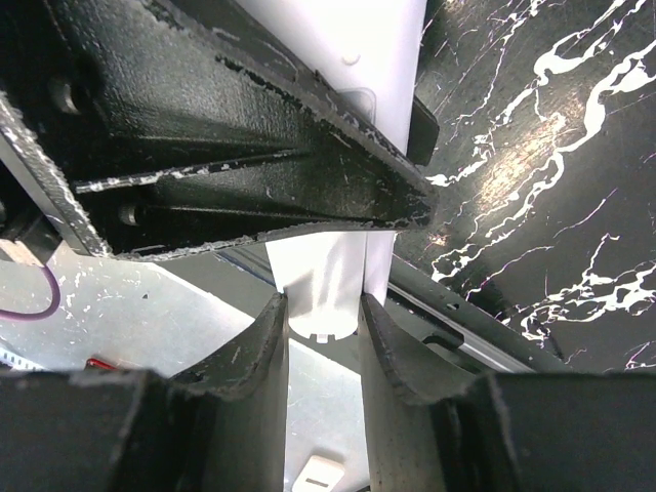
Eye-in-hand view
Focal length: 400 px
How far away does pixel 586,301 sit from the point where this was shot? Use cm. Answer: 34.7 cm.
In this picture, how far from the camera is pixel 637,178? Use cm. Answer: 27.5 cm.
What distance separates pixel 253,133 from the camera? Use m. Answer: 0.083 m.
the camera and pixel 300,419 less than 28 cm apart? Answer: No.
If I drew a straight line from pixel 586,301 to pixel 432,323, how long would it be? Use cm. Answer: 13.6 cm.
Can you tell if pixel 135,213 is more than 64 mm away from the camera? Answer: Yes.
